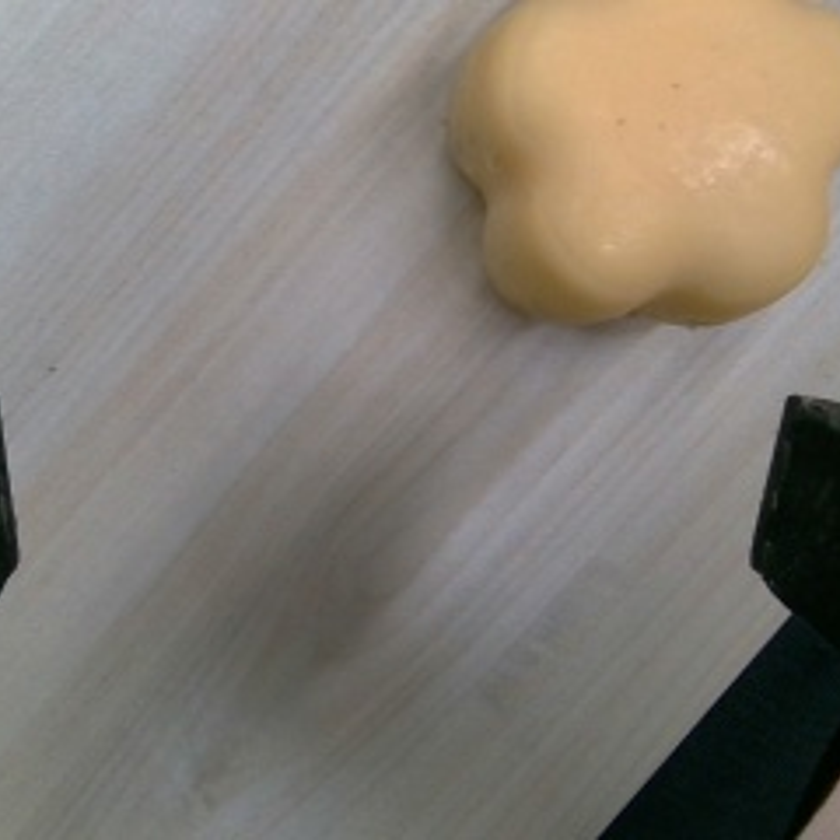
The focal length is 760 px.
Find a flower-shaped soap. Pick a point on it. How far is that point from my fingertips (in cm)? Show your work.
Where the fingertips would meet: at (400, 434), depth ≈ 11.2 cm
Flower-shaped soap: at (659, 117), depth ≈ 11.1 cm
Forward = object depth − fingertip depth = 11.1 − 11.2 = -0.1 cm
Right of the fingertips ≈ 3.8 cm
Down from the fingertips ≈ -4.7 cm
Total distance = √(forward² + right² + down²) = √((-0.1)² + 3.8² + (-4.7)²) = 6.0 cm
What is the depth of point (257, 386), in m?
0.145
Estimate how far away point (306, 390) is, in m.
0.146
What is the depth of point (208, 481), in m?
0.146
